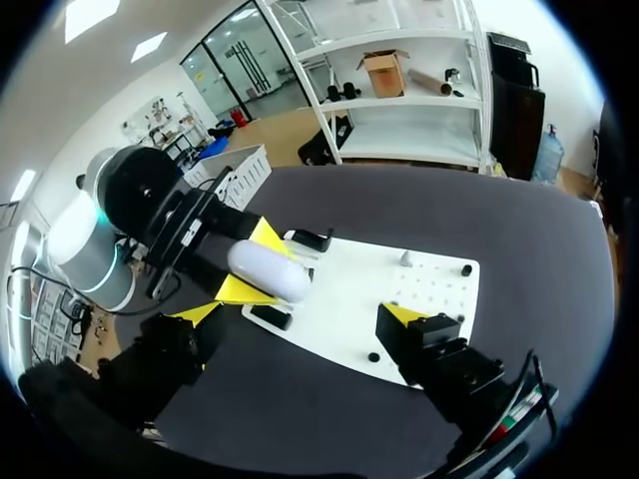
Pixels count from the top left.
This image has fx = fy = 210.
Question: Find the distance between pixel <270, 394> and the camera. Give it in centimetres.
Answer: Looks like 20.2 cm.

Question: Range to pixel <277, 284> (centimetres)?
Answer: I'd estimate 11.5 cm.

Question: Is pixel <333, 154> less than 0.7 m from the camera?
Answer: No.

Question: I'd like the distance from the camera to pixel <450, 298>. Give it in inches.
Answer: Somewhere near 7.5 in.

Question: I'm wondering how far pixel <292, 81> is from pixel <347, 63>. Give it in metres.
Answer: Around 2.163 m, point to point.

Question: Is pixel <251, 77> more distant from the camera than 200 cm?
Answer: Yes.

